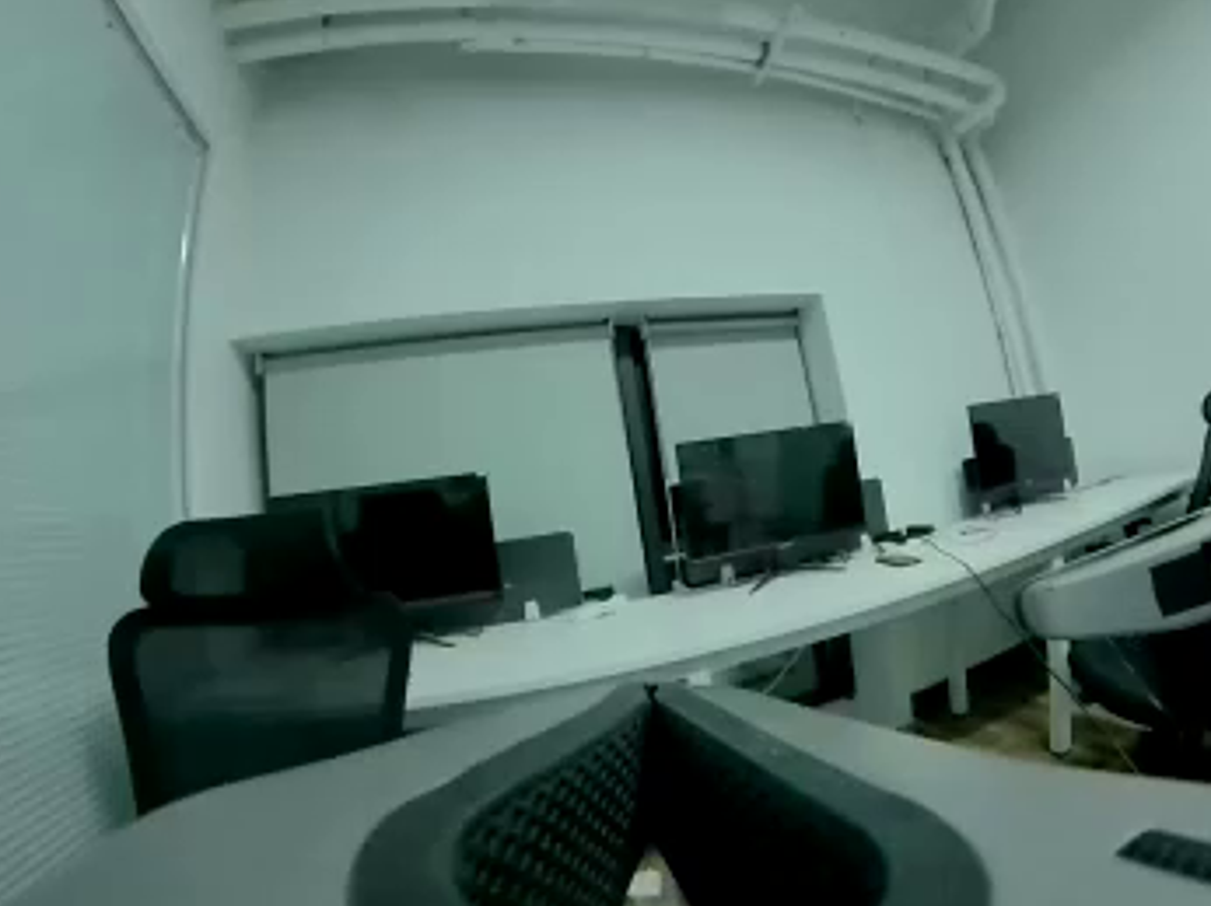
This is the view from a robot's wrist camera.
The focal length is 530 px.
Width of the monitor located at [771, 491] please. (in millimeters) ~405 mm.
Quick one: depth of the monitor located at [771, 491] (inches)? ~68.1 in.
